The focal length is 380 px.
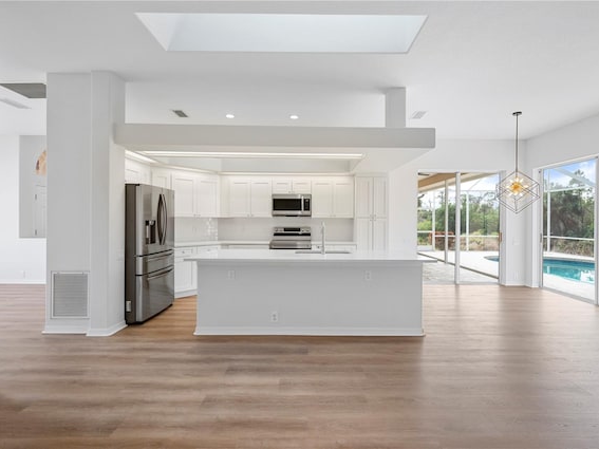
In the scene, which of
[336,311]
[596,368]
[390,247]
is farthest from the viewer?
[390,247]

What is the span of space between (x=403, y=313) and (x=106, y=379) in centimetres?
309

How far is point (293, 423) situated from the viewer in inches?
94.8

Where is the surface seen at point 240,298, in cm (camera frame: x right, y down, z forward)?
(-69, 86, 440)

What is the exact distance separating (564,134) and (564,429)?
5.82 meters

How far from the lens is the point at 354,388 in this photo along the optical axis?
291 cm

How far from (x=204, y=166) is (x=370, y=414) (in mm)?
5643

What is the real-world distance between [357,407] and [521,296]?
17.3 feet

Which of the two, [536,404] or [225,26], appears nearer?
[536,404]

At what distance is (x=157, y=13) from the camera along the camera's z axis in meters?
3.14

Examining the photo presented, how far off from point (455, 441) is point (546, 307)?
4.49 m

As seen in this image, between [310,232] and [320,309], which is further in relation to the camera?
[310,232]

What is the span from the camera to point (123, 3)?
2.90 metres

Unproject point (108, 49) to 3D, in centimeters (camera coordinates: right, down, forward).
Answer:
(-185, -170, 367)

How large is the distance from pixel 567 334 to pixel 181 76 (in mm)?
5368

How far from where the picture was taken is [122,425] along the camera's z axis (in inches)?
93.8

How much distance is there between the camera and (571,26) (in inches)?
124

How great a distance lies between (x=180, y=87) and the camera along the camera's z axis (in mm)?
4644

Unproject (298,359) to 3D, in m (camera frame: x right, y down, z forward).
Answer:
(-0.01, 1.27, 3.53)

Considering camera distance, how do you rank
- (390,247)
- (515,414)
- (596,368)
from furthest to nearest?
(390,247)
(596,368)
(515,414)

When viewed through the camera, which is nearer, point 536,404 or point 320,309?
point 536,404

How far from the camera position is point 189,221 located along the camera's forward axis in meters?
7.35

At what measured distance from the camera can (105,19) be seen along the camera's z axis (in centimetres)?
312
